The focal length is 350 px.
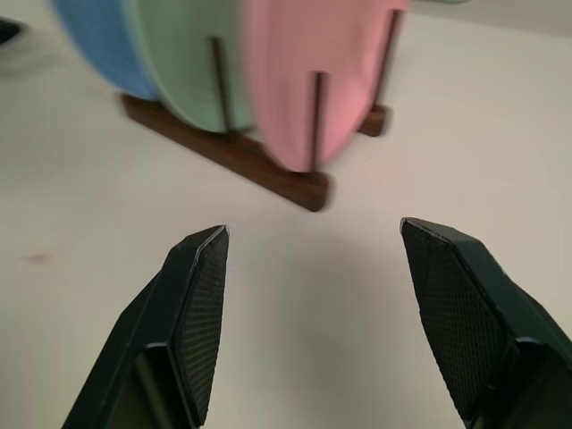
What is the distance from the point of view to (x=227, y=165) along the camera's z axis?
0.868ft

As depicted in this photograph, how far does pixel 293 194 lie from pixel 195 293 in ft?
0.587

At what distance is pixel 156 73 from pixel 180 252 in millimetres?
163

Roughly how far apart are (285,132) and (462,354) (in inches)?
5.95

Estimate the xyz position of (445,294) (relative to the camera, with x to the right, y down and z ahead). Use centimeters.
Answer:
(3.5, 1.7, 7.5)

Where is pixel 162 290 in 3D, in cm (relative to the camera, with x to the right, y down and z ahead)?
(-2.2, 1.4, 6.7)

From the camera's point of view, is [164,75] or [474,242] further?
[164,75]

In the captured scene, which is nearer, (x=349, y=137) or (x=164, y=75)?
(x=164, y=75)

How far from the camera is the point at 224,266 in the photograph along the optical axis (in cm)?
9.5

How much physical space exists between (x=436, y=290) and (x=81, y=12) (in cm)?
26.5

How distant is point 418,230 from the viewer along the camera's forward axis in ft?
0.299

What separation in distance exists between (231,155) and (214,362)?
0.194m

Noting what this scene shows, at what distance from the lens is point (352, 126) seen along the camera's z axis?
10.48 inches

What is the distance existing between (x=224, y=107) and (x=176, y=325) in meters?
0.208

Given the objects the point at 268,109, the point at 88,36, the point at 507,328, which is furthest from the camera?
the point at 88,36

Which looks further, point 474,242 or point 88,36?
point 88,36

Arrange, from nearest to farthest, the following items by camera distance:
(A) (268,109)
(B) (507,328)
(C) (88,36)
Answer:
(B) (507,328) → (A) (268,109) → (C) (88,36)

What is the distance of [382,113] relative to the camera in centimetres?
28.4

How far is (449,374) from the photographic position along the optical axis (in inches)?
2.91

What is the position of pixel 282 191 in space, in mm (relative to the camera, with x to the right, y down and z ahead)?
(2, -16, 247)

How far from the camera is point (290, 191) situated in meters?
0.243

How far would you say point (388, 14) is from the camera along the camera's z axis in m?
0.251

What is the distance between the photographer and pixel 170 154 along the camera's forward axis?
28.6 cm
